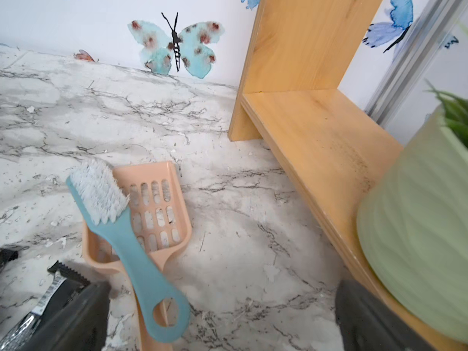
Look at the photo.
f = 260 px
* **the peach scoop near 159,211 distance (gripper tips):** 6.9 inches
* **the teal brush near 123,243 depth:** 7.9 inches
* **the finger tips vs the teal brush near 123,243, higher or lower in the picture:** Lower
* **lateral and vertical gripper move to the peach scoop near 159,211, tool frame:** Left by 2.4 inches, down by 3.0 inches
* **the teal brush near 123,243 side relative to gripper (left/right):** Left
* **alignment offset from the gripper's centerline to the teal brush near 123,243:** Left by 3.0 inches, down by 2.4 inches
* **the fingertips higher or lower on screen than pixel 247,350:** Higher
